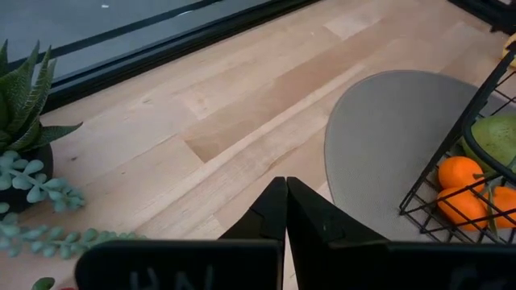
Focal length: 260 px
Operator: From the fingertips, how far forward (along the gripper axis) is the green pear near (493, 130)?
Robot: Around 0.171 meters to go.
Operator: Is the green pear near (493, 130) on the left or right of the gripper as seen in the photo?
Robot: From what I can see, right.
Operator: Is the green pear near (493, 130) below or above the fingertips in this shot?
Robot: The green pear near (493, 130) appears above the fingertips in the shot.
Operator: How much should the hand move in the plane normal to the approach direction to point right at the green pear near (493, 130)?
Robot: Go 0.241 meters to the right and 0.022 meters down.
